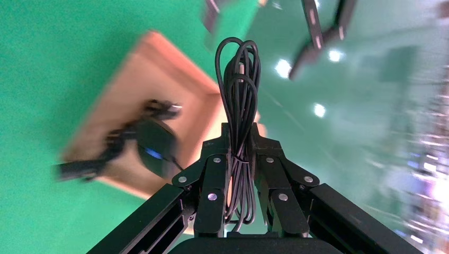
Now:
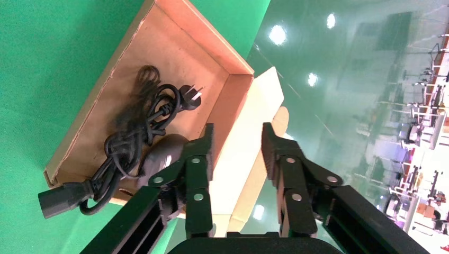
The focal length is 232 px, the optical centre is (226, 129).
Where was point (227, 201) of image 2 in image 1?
hidden
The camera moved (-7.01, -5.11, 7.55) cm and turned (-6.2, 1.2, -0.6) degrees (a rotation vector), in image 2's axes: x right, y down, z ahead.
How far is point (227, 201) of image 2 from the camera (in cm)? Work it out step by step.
Same point in image 1: hidden, so can't triangulate
Depth by eye ~ 45.8 cm
